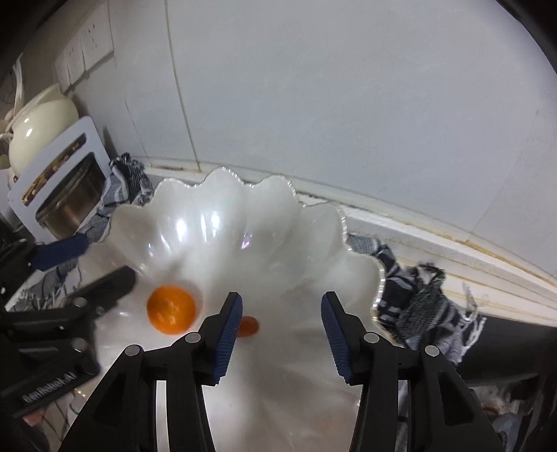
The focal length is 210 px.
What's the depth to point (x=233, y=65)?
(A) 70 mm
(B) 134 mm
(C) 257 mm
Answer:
B
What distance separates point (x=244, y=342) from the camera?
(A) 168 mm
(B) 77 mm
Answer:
A
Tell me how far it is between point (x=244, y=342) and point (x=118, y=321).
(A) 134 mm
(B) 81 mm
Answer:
A
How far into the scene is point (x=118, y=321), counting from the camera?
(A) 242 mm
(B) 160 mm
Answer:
B
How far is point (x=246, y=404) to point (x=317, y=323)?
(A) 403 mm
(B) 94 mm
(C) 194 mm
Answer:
B
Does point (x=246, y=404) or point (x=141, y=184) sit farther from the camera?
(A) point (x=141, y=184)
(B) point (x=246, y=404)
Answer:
A
